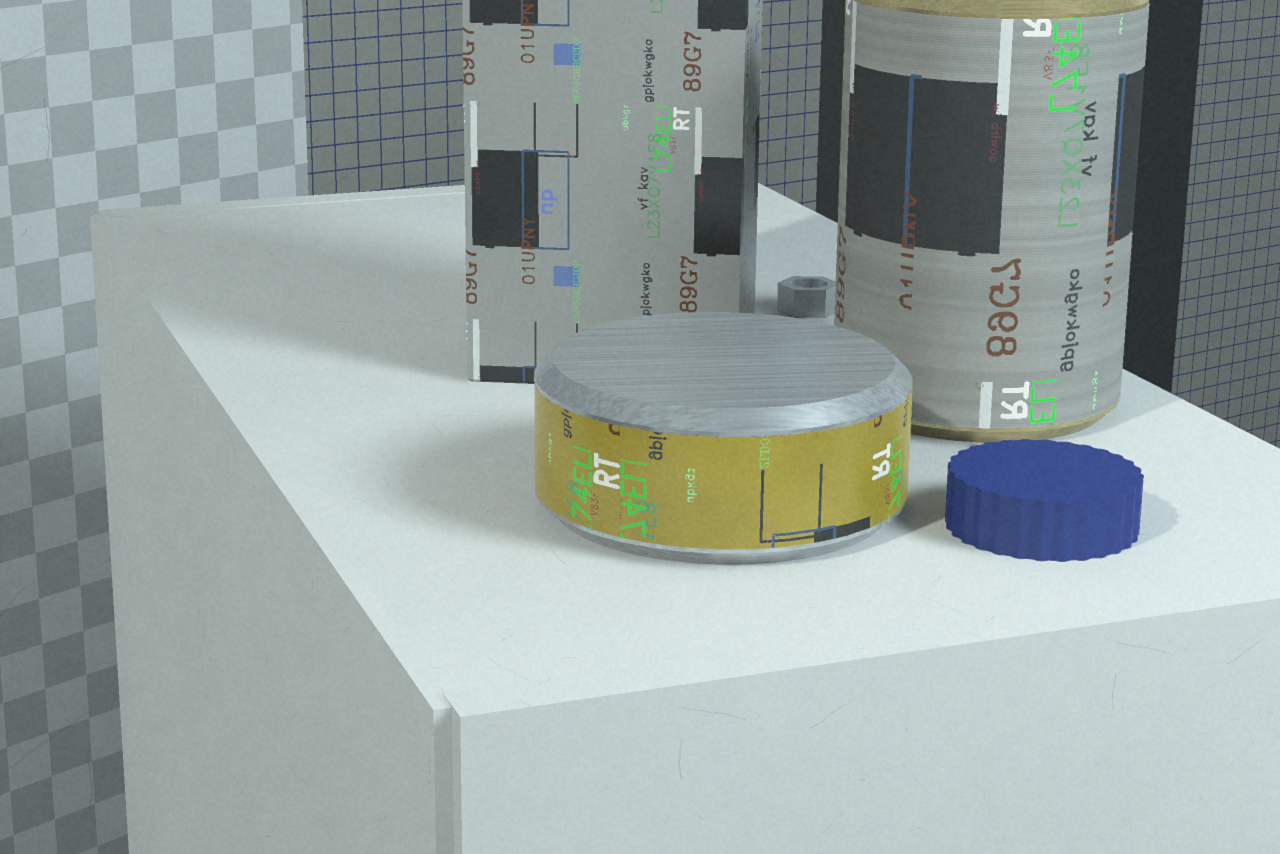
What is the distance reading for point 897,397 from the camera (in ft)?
1.726

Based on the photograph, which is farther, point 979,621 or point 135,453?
point 135,453

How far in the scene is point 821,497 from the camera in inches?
20.20

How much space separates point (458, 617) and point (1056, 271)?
0.602 feet

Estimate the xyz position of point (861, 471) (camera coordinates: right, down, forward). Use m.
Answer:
(0.047, 0.010, 0.518)

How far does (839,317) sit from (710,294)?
0.035 meters

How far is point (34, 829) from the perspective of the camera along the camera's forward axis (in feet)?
3.579

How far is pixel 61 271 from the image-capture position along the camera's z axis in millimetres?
1036

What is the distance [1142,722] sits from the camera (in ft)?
1.631

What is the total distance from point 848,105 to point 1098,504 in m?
0.133

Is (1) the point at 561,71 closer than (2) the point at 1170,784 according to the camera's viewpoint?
No

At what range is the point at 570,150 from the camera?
24.43 inches

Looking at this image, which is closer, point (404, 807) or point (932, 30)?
point (404, 807)

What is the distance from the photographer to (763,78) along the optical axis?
3.465m

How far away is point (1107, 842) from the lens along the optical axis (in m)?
0.503

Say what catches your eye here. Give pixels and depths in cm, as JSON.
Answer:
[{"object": "can", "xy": [722, 436], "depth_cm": 50.4}, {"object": "nut", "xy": [806, 297], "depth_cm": 70.6}]

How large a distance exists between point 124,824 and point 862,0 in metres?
0.683

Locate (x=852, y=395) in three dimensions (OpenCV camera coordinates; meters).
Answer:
(0.045, -0.007, 0.516)
